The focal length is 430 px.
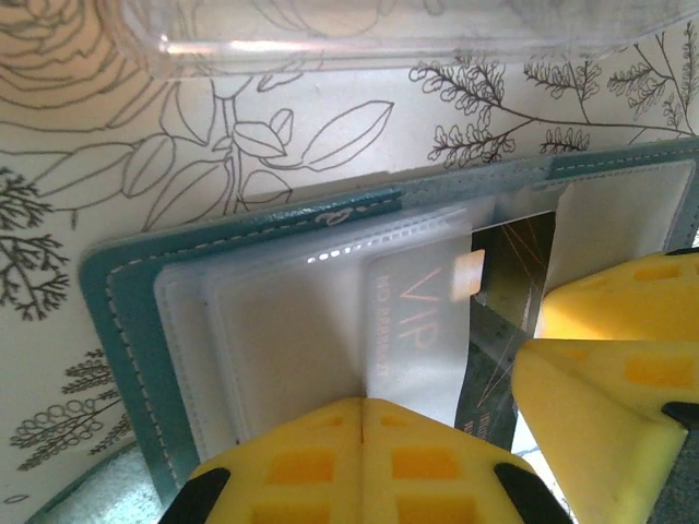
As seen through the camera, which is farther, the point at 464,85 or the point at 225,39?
the point at 464,85

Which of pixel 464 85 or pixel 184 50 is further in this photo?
pixel 464 85

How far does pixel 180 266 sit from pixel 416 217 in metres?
0.046

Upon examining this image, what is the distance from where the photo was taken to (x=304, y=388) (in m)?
0.087

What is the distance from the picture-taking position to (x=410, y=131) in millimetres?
84

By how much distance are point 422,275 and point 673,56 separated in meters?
0.097

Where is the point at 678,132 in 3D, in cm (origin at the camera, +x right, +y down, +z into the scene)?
(10.1, -4.0, 13.1)

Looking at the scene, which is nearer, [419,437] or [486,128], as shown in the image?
[419,437]

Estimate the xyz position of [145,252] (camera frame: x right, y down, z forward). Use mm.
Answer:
(-33, -2, 68)

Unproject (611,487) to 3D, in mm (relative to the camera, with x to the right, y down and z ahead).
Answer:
(44, 38, 72)

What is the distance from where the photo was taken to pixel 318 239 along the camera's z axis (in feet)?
0.260

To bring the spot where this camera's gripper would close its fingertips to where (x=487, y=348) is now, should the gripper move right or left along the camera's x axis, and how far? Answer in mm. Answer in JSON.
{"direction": "right", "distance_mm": 33}

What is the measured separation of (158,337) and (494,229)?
0.074 m

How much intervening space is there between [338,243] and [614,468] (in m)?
0.061

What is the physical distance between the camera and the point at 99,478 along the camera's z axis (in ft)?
0.262

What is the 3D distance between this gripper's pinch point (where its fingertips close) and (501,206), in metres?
0.058

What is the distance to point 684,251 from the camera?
114 mm

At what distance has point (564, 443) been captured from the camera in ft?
0.272

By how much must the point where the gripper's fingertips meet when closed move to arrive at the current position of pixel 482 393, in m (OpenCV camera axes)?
(0.033, 0.001, 0.020)

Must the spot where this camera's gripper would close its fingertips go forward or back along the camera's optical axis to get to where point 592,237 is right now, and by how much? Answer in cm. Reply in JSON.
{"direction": "forward", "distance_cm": 2.4}

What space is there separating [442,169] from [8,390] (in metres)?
0.089

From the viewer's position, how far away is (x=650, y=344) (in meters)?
0.081

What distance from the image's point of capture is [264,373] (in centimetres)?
8.2

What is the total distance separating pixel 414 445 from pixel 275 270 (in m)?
0.038

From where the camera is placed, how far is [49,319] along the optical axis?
0.218ft
